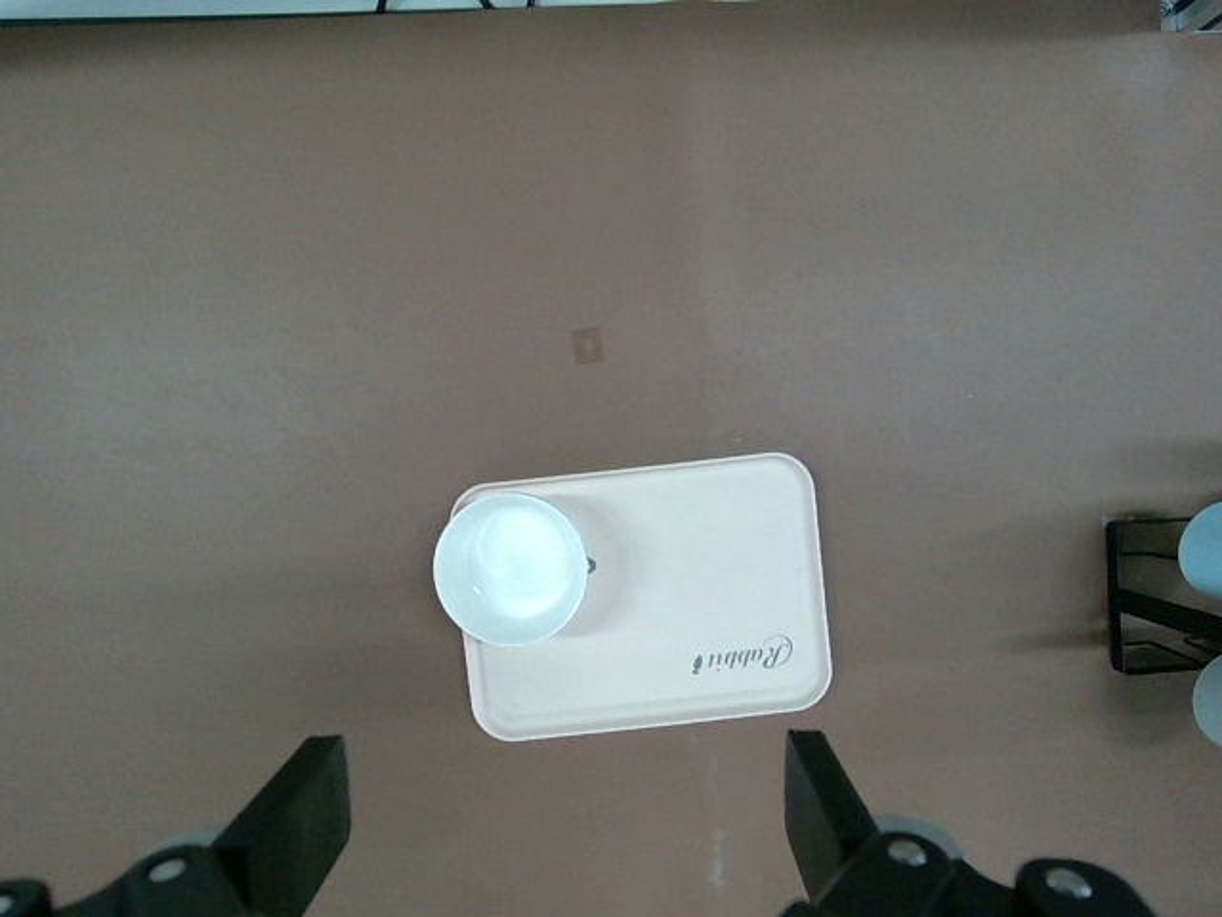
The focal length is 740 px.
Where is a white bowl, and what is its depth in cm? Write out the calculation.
Pixel: (510, 562)
Endpoints: (434, 569), (587, 569)
Size in the image = 587 - 434 = 153 px
Actual size ≈ 11.9 cm
Depth = focal length · actual size / size in the image = 740 · 11.9 / 153 = 57.6 cm
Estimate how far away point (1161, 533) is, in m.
0.622
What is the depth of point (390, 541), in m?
0.627
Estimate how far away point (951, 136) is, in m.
0.614
